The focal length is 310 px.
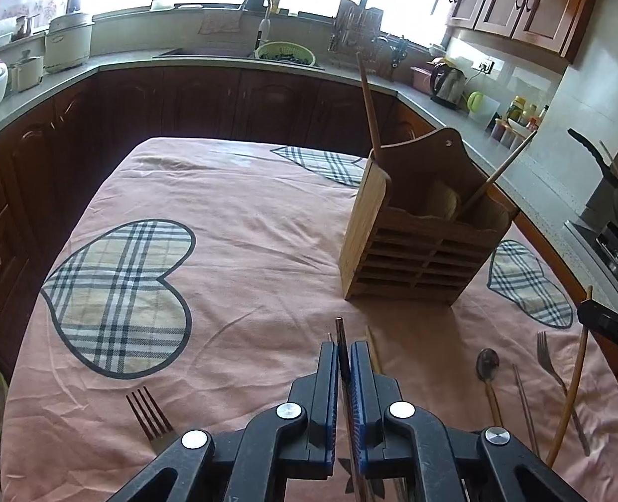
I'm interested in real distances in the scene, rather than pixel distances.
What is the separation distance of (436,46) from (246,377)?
7.395 feet

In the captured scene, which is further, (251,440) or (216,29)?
(216,29)

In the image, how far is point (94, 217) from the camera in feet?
1.154

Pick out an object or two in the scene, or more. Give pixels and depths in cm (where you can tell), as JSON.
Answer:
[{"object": "spoon", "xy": [488, 365], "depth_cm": 28.8}, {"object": "dark metal chopstick", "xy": [340, 330]}, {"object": "fork", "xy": [150, 415], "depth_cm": 19.6}, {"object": "wooden utensil holder", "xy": [419, 231], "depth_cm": 27.7}, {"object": "pink tablecloth", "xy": [239, 231], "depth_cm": 38.3}]

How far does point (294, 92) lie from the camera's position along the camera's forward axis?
50.18 inches

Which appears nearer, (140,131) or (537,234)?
(537,234)

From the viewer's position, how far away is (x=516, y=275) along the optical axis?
44.0cm

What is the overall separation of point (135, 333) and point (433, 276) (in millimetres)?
317

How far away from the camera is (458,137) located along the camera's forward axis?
283mm

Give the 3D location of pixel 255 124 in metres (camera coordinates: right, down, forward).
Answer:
(-0.261, -0.599, 1.356)

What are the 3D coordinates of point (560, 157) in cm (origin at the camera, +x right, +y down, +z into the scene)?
(86.9, -35.8, 77.8)

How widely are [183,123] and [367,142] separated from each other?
36.06 inches

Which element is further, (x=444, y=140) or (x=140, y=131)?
(x=140, y=131)

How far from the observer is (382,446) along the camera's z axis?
66 mm

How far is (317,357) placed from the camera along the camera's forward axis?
273mm

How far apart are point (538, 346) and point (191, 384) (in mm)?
432

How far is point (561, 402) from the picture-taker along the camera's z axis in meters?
0.257

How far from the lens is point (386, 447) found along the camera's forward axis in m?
0.065
